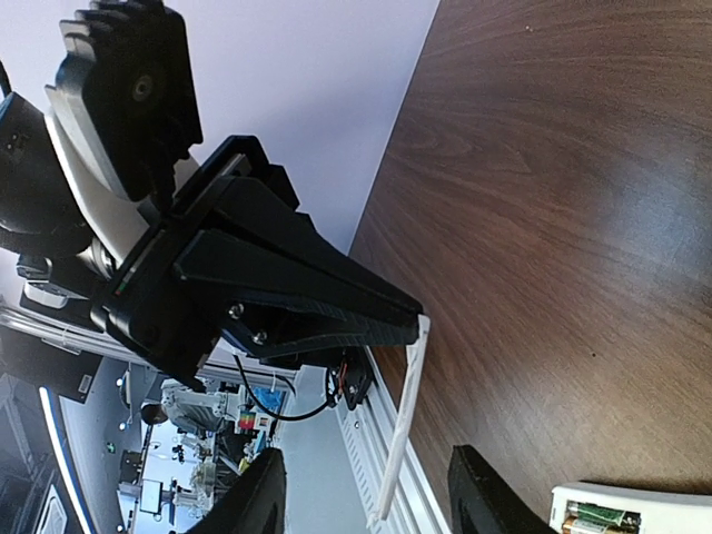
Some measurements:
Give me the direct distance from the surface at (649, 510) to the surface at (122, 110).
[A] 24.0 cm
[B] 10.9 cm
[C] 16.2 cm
A
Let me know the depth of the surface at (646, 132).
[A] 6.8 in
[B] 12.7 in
A
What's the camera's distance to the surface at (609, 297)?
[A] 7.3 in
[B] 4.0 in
A
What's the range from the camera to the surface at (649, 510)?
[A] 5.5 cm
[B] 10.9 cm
B
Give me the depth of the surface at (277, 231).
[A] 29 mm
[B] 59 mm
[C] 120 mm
C
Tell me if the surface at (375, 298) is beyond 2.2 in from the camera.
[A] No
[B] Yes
B
